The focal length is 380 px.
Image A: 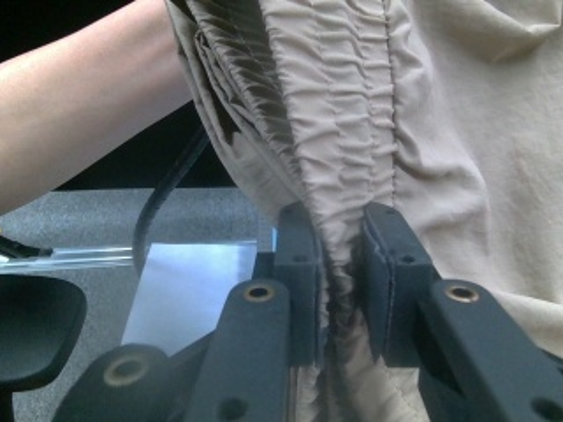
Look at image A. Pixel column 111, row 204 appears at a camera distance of 149.5 cm.
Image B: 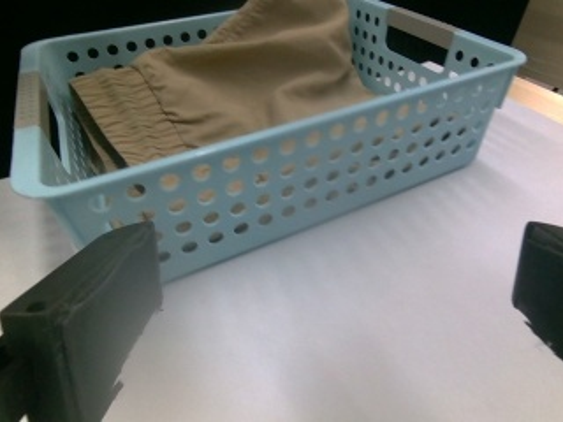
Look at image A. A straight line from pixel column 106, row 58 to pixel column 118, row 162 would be 116.3 cm long.
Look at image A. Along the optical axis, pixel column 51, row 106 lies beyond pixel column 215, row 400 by 17.3 cm.
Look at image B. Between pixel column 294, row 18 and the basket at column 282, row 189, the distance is 19.7 cm.
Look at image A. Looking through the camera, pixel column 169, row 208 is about 145.5 cm away.
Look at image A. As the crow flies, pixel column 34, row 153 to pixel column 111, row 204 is 136.0 cm.
